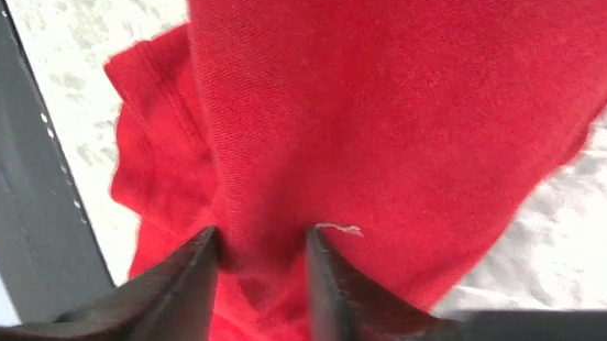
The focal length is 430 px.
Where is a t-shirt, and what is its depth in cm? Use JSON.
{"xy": [381, 81], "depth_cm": 13.0}
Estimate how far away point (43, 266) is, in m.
0.34
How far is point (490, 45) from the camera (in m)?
0.13
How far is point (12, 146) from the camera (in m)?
0.32
